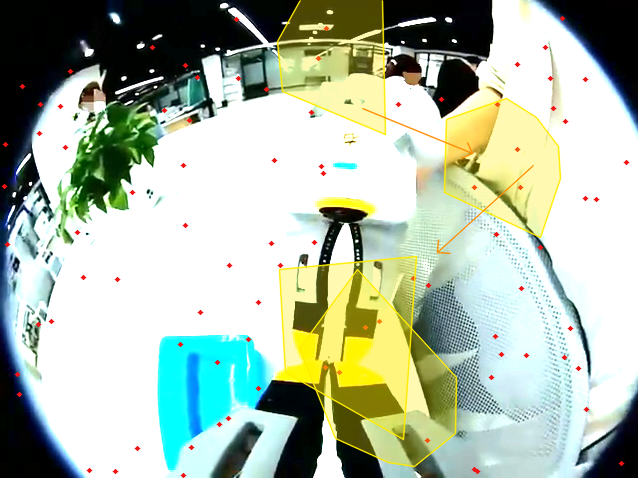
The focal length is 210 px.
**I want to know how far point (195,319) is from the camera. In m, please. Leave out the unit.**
0.241

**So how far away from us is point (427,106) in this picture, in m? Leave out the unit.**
0.064

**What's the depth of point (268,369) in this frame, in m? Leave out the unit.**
0.209

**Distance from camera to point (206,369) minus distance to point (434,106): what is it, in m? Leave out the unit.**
0.131

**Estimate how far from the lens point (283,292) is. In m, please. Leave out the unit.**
0.272

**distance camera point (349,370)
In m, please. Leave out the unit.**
0.096

